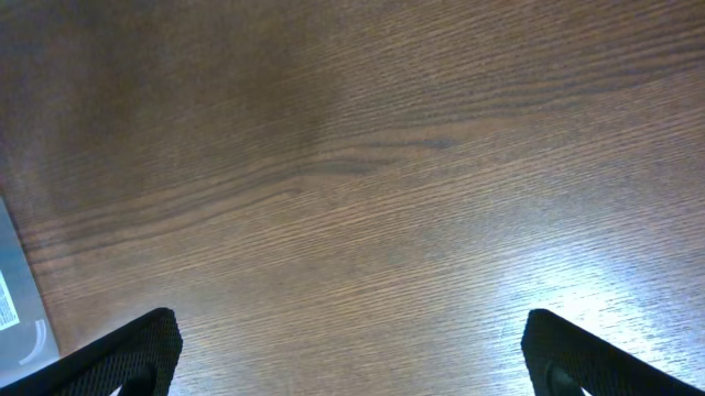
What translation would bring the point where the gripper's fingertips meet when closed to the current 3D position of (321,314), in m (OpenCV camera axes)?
(-0.019, 0.043, 0.142)

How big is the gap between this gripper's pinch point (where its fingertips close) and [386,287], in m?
0.139

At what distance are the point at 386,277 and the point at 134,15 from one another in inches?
9.32

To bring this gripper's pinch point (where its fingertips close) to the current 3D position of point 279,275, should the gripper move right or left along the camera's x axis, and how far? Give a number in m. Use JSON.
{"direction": "left", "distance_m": 0.046}

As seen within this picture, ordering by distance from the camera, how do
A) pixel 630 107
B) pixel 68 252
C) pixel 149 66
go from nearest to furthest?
pixel 630 107, pixel 149 66, pixel 68 252

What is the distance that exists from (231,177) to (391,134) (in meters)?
0.107

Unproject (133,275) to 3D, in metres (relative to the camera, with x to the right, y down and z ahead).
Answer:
(-0.152, 0.056, 0.251)

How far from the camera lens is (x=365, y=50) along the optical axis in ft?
0.710

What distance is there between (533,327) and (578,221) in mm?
152

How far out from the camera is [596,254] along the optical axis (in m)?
0.212

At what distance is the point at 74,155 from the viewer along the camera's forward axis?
24.7 centimetres

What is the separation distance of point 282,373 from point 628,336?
22.0 centimetres

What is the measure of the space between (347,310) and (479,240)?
0.314 feet

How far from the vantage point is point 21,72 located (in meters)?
0.245

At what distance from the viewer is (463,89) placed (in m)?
0.212

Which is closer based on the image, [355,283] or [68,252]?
[355,283]

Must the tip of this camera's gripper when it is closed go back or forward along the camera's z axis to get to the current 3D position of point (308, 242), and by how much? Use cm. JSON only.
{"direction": "forward", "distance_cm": 13.8}

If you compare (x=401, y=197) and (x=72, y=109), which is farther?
(x=72, y=109)

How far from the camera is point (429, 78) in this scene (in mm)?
214

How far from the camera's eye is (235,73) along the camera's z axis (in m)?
0.228

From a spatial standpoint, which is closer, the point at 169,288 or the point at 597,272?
the point at 597,272

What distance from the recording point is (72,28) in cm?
23.8

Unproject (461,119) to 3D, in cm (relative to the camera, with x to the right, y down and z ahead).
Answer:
(6.7, -4.6, 21.4)

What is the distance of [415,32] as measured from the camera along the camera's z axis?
0.212 meters

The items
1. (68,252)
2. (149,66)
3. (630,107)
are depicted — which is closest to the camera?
(630,107)

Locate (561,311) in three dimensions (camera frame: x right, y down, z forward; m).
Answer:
(0.130, 0.071, 0.218)

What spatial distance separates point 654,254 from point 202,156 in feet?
0.936
